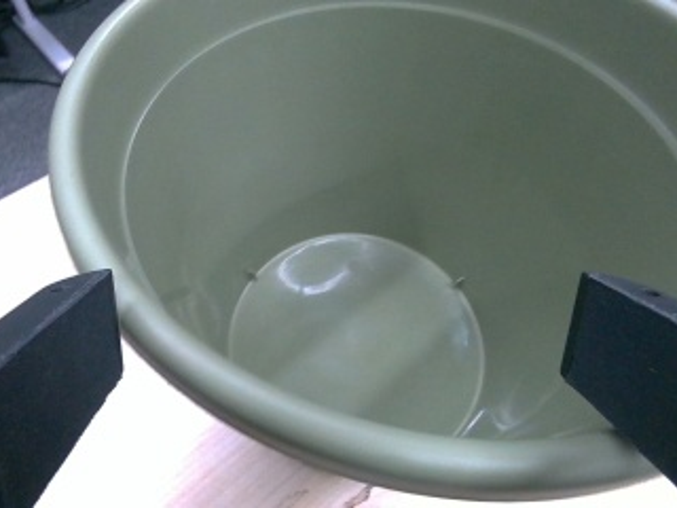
Question: Find the depth of the point at <593, 445>. Answer in m.
Answer: approx. 0.089 m

Question: Seen from the camera, which is farther off, the point at <568, 94> or the point at <149, 310>?
Answer: the point at <568, 94>

Question: What is the depth value of the point at <398, 475>, in m?
Answer: approx. 0.083 m

Question: Using depth, how far is the point at <70, 195> from the point at <318, 447>, in m?
Answer: approx. 0.083 m

